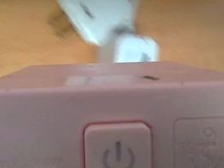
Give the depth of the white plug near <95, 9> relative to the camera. Roughly 28.1 centimeters.
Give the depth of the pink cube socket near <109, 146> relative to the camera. Roughly 6.0 centimeters.
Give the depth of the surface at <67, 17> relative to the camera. Roughly 28.3 centimeters.
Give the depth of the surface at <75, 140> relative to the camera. Roughly 6.1 centimeters.
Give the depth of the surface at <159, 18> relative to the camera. Roughly 34.5 centimeters.
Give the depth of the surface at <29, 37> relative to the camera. Roughly 26.6 centimeters.
